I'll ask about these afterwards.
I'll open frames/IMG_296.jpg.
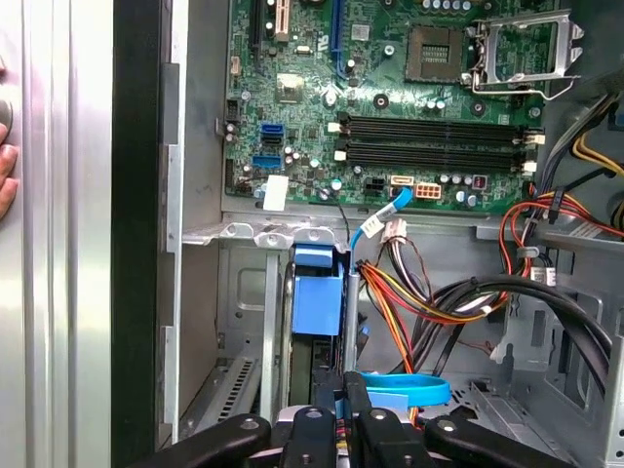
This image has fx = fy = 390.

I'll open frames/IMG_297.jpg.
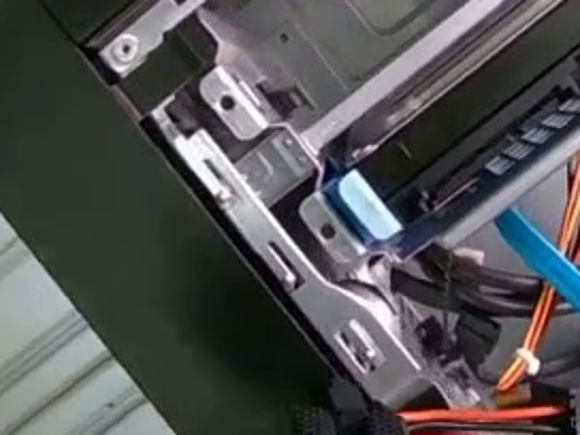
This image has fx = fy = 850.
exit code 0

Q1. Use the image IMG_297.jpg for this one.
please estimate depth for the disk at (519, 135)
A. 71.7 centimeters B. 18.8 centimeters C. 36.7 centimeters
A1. B

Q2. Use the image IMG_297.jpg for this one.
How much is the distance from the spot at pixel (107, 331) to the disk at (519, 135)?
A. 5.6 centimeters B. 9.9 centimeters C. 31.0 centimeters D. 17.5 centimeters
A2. B

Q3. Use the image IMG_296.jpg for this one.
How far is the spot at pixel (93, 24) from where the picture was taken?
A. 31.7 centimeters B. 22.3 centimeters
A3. A

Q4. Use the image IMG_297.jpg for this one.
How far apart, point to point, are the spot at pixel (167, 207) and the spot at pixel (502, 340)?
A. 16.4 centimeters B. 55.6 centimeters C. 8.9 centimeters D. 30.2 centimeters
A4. A

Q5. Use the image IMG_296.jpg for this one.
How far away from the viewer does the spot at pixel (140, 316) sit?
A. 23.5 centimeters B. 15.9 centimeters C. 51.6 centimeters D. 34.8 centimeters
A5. B

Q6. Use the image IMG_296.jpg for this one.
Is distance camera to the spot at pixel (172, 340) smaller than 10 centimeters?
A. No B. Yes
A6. A

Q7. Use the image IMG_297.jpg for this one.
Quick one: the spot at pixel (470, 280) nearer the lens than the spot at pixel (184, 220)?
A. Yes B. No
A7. B

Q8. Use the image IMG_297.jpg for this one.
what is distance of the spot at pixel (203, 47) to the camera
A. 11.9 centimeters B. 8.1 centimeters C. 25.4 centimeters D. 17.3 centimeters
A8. D

